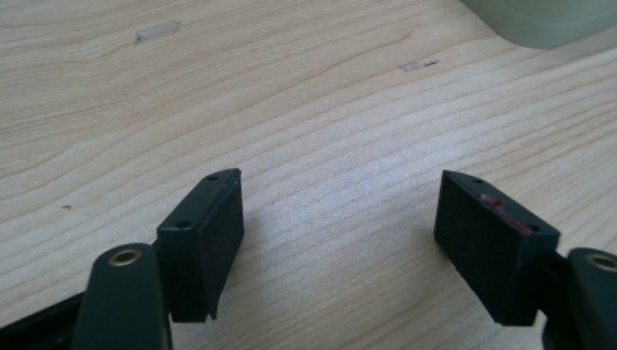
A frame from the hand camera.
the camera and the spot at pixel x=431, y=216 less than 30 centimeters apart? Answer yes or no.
Yes.

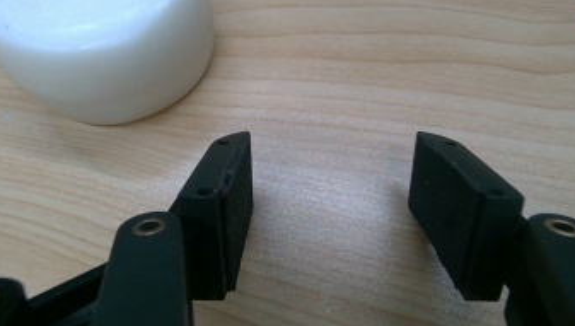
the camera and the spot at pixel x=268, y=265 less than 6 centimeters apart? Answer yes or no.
No.

